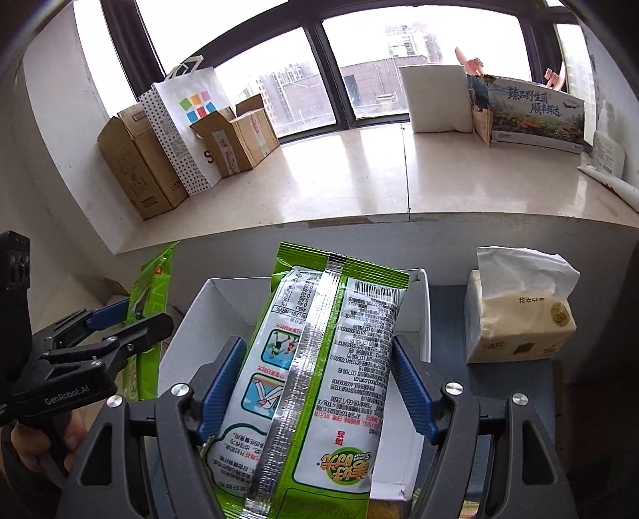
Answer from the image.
The scene depth at the point at (243,352) is 104 mm.
The distance separating the tissue pack @ (519,315) and the point at (314,188) is roughly 367 mm.
Measured from the camera, the farther of the point at (314,188) and the tissue pack @ (519,315) is the point at (314,188).
Between the point at (433,199) and the point at (358,158), the one lying at greater depth is the point at (358,158).
The camera sees the point at (185,137) at a depth of 558 mm.
A straight line from the point at (433,199) to the point at (185,137) would be 667 mm long.
The point at (288,368) is at a depth of 92 mm.
